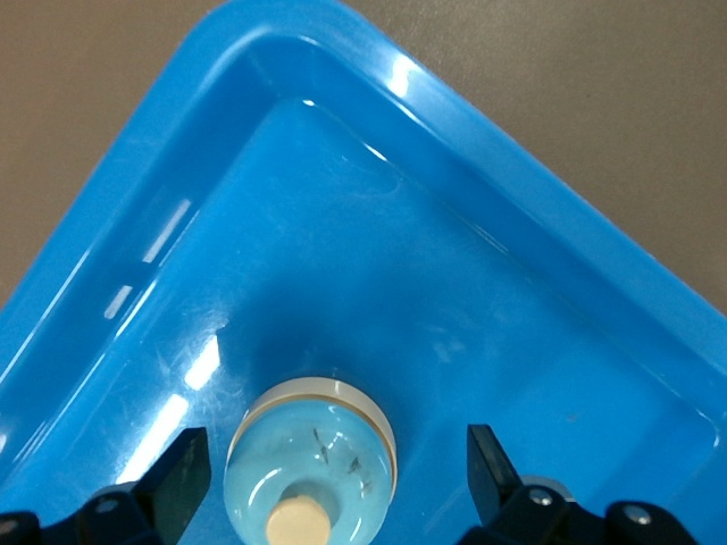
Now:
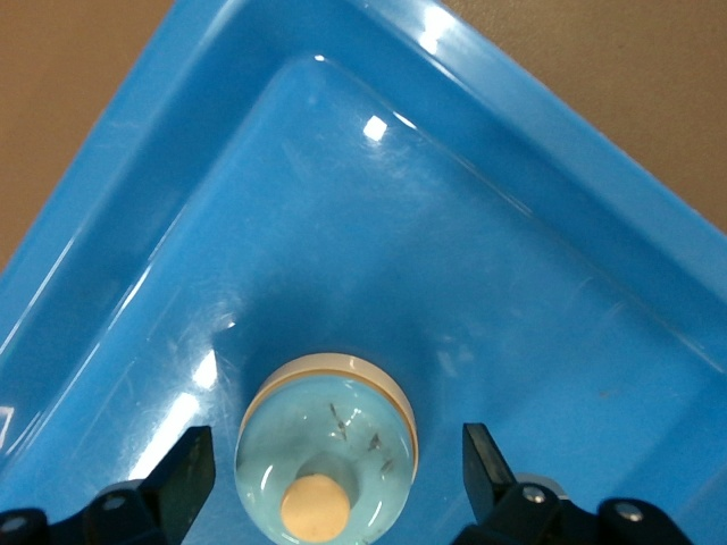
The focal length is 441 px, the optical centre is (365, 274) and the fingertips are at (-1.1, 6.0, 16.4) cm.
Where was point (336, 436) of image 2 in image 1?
[319, 459]
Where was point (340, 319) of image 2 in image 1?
[327, 343]
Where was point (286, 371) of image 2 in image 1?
[275, 394]
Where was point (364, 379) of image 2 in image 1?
[346, 404]
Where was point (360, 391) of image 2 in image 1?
[343, 415]
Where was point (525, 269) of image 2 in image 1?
[494, 295]
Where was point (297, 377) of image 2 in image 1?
[285, 401]
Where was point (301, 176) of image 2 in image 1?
[289, 212]
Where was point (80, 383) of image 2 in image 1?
[83, 392]
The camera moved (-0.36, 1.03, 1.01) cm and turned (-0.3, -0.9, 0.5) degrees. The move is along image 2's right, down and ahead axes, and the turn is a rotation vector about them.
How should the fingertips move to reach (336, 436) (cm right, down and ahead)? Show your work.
Match in image 1: (319, 459)
Lens distortion: small, but there's too little parallax to triangulate reliably
Estimated depth ≈ 13.2 cm
Right of the camera = (x − centre x) × depth ÷ focal length = (336 − 365) × 13.2 ÷ 441 = -0.9 cm
Down from the camera = (y − centre y) × depth ÷ focal length = (436 − 274) × 13.2 ÷ 441 = 4.8 cm
From the fingertips = (right, down, depth) − fingertips = (-0.9, 4.8, 13.2) − (-1.1, 6.0, 16.4) = (0.2, -1.2, -3.2) cm
Between the fingers? maybe
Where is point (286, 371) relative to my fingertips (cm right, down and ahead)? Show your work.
Match in image 1: (275, 394)
Lens distortion: small
Corrected for the turn = (275, 394) rotated by (0.3, 0.9, -0.5) degrees = (283, 392)
Disparity in y = 392 − 371 = 21 px
Pixels from centre = 392 − 274 = 118 px
Depth = (focal length × move down − pixels from centre × move ahead) ÷ disparity = (441 × 1.03 − 118 × 1.01) ÷ 21 = (454.23 − 119.18) ÷ 21 = 335.05 ÷ 21 = 16.0 cm
Right of the camera = (x − centre x) × depth ÷ focal length = (286 − 365) × 16.0 ÷ 441 = -2.9 cm
Down from the camera = (y − centre y) × depth ÷ focal length = (371 − 274) × 16.0 ÷ 441 = 3.5 cm
From the fingertips = (right, down, depth) − fingertips = (-2.9, 3.5, 16.0) − (-1.1, 6.0, 16.4) = (-1.8, -2.5, -0.4) cm
Between the fingers? no
